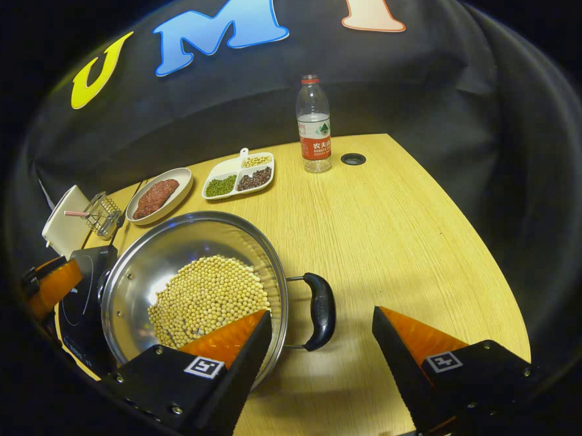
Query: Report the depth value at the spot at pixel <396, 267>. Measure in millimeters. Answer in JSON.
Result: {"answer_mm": 228}
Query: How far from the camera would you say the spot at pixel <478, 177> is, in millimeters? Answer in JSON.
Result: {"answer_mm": 432}
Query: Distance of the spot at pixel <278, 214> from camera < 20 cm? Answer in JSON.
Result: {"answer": false}
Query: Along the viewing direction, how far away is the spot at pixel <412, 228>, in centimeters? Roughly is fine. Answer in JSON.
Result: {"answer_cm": 27}
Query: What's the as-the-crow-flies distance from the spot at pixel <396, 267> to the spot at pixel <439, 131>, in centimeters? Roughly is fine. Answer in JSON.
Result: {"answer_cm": 51}
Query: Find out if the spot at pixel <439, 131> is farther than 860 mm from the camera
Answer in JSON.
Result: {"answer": false}
